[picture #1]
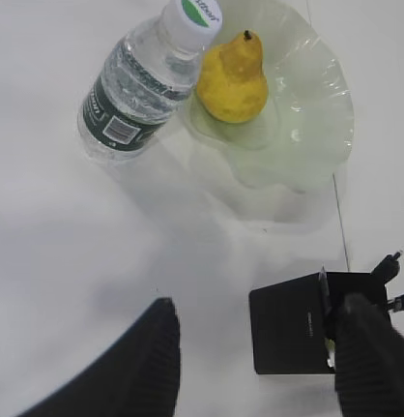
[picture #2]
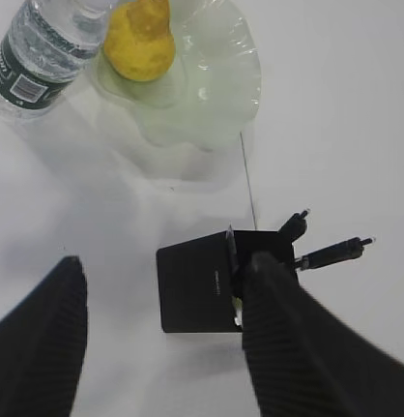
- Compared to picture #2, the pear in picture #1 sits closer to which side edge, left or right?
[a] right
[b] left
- [a]
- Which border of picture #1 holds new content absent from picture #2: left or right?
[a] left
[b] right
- [a]
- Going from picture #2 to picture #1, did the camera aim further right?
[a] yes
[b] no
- [b]
